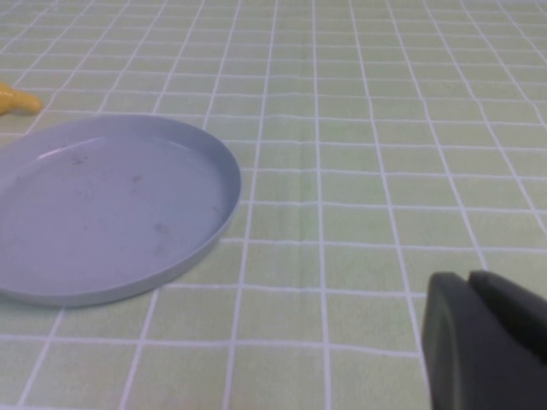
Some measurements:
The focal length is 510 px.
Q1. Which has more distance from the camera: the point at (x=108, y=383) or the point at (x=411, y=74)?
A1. The point at (x=411, y=74).

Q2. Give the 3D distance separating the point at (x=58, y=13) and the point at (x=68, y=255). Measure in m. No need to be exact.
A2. Around 0.47 metres.

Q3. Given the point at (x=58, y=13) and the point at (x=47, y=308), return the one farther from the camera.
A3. The point at (x=58, y=13).

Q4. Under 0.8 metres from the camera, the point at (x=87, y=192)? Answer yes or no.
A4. Yes.

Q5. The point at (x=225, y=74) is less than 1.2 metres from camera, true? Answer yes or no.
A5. Yes.

